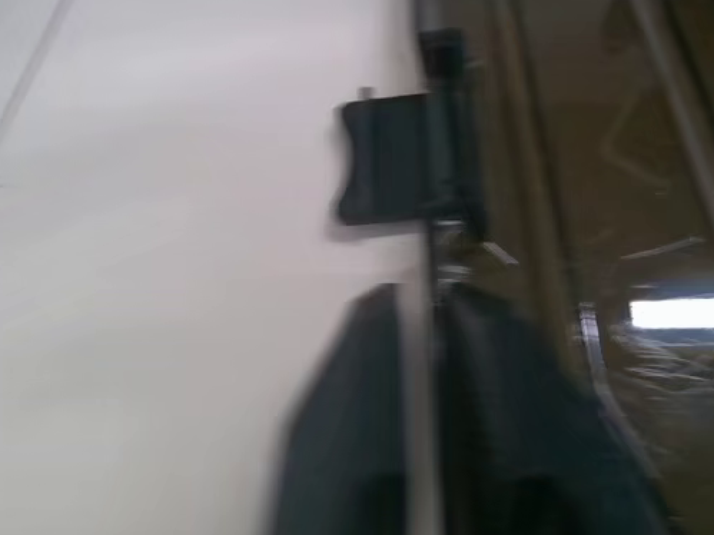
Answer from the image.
Operator: What's the camera's distance to pixel column 334, row 119? (Unit: metres) No need to be exact. Format: JSON
Robot: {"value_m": 0.13}
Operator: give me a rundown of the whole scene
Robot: A blurry close-up with a smooth white surface on the left and a brown, glossy area on the right that looks like it has clear plastic over it. A dark fitting sits on the edge where the two meet, and dark gripper fingers come in from the bottom. There's also a bright white reflection on the right side.
Operator: From where this photo was taken, how far away is the point near column 656, row 241? (Unit: metres) No need to be exact. Format: JSON
Robot: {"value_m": 0.10}
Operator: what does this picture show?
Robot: Dark gripper fingers near a dark fitting on the edge between a white surface and a brown, shiny area.
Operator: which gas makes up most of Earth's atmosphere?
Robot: nitrogen
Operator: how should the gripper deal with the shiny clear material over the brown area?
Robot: Go gently and avoid snagging it, since it looks like thin plastic that could crease or tear.
Operator: how far away is pixel column 334, row 119 from the point near column 656, row 241
(Unit: metres) No need to be exact. Format: JSON
Robot: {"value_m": 0.07}
